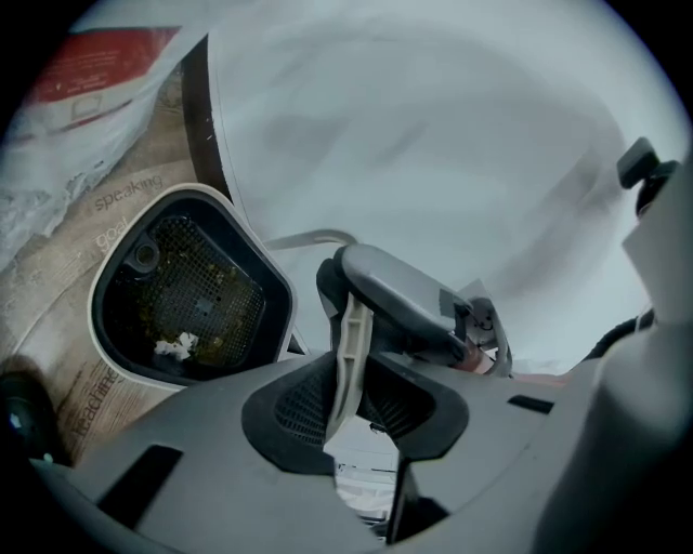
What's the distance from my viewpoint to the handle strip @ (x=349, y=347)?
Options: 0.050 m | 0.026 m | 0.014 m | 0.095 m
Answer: 0.095 m
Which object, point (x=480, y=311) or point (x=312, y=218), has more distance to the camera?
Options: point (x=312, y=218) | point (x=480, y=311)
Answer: point (x=312, y=218)
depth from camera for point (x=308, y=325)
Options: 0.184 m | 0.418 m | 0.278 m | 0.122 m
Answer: 0.418 m
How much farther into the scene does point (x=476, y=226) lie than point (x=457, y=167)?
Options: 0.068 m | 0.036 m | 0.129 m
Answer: 0.036 m
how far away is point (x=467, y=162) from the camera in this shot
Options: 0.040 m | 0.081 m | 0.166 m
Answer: 0.166 m
